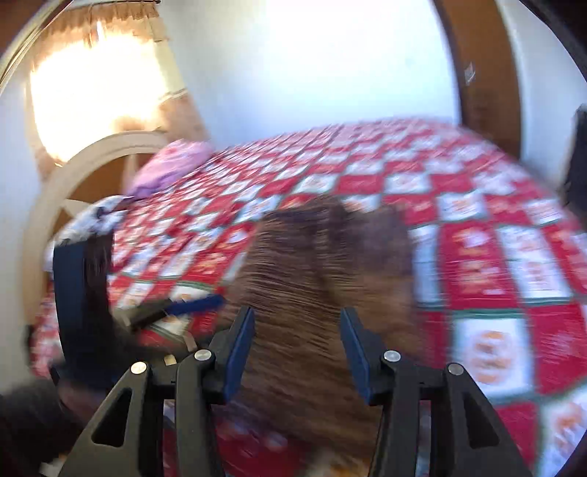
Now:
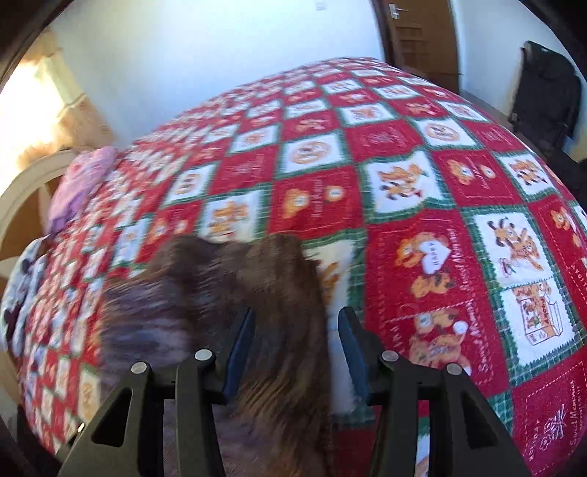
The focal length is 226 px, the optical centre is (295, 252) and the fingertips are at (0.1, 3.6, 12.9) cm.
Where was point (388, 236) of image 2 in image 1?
[451, 229]
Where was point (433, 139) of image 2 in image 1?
[485, 186]
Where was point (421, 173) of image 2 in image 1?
[474, 203]
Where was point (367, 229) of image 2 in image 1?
[440, 224]
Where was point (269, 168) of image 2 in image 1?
[378, 187]
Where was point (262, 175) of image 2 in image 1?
[373, 189]
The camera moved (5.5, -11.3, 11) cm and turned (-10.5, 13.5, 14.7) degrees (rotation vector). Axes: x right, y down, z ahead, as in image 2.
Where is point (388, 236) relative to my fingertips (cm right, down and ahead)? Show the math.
Same point in image 1: (451, 229)
Lens distortion: too large to triangulate
Depth ≈ 16.9 cm
Right of the camera ≈ 7.4 cm
Down from the camera ≈ -1.3 cm
Offset = (right, down, depth) - fingertips = (7.4, -1.3, 16.9) - (0.1, 3.6, 12.9) = (7.3, -4.9, 4.0) cm
Between the fingers? no
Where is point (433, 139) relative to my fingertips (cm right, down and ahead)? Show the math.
Same point in image 1: (485, 186)
Lens distortion: too large to triangulate
Depth ≈ 22.2 cm
Right of the camera ≈ 17.7 cm
Down from the camera ≈ -14.4 cm
Offset = (right, down, depth) - fingertips = (17.7, -14.4, 22.2) - (0.1, 3.6, 12.9) = (17.6, -18.0, 9.3) cm
Between the fingers? no
